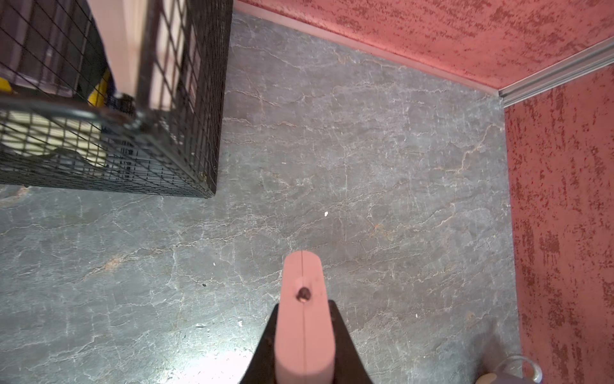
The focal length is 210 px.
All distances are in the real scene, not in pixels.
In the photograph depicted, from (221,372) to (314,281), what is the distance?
27.7cm

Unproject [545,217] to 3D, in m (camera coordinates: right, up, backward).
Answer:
(0.528, -0.054, -0.473)

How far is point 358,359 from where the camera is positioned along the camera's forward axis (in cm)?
6.4

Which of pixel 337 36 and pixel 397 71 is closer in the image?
pixel 337 36

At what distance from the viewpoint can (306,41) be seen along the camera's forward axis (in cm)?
35.9

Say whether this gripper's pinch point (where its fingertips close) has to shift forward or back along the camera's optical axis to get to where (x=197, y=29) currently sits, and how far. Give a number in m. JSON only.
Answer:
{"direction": "forward", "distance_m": 0.026}

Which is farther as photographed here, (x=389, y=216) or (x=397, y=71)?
(x=397, y=71)

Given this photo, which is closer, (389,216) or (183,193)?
(183,193)

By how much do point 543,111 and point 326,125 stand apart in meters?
0.53

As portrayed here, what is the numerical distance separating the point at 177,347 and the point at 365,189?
0.33 m

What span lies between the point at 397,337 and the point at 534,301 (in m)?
0.38

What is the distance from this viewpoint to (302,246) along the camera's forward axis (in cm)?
32.0

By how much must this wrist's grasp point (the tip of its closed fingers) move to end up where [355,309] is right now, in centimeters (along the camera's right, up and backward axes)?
(8.0, -12.2, -24.3)

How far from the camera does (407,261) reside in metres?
0.38

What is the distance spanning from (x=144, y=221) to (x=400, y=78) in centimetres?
47.4

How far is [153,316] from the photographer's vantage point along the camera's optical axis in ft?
0.83

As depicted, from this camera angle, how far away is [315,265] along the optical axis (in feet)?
0.30

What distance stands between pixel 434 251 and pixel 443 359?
17.5cm

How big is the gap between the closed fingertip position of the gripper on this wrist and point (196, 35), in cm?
14.5

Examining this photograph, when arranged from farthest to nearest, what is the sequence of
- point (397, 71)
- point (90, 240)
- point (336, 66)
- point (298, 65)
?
point (397, 71), point (336, 66), point (298, 65), point (90, 240)

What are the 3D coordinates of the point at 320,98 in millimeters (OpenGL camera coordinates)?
(27, 142, -357)

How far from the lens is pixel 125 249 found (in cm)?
25.2

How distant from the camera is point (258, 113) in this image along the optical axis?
32.0 cm

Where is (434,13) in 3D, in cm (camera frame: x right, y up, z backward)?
(21.2, 27.0, -35.2)

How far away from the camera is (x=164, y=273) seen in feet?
0.86

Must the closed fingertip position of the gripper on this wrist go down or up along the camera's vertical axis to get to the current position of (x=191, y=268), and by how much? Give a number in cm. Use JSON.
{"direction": "down", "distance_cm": 4.0}

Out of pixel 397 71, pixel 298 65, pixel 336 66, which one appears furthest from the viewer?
pixel 397 71
